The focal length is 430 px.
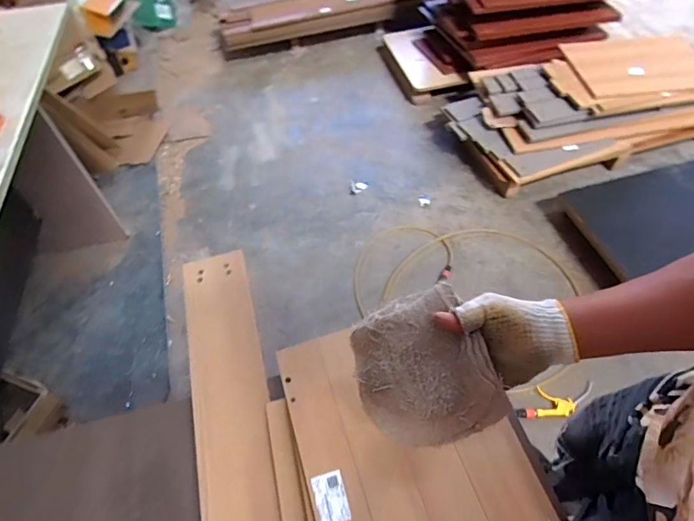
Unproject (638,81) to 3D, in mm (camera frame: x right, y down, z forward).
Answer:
(1122, -688, 1640)

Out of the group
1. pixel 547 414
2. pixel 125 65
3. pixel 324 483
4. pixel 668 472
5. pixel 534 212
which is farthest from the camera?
pixel 125 65

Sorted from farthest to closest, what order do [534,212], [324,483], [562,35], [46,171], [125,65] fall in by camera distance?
1. [125,65]
2. [562,35]
3. [534,212]
4. [46,171]
5. [324,483]

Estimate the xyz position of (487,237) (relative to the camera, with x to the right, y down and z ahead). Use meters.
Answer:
(0.531, -0.088, 1.610)

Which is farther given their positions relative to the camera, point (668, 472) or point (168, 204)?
point (168, 204)

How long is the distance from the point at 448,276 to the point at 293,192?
2.404ft

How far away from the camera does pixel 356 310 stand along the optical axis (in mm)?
1506

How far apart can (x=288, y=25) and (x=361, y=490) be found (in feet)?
7.511

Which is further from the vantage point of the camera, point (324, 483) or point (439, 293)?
point (324, 483)

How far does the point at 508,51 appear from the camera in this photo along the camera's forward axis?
1.888 meters

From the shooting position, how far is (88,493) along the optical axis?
58.7 centimetres

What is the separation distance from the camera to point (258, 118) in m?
2.067

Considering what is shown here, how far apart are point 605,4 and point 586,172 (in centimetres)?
78.0

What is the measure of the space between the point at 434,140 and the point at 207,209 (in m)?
1.013

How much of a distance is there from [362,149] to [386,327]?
1551 mm

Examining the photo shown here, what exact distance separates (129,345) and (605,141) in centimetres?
189.6

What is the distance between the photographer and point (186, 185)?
1848 millimetres

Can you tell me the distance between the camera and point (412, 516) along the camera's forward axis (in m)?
0.532

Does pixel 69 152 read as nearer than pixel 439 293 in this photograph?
No

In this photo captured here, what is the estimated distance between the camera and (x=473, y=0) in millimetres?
1824

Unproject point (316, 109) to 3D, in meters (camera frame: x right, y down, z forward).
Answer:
(-0.155, -0.756, 2.139)

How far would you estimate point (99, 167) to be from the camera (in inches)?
67.83

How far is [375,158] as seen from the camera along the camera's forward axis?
1887mm
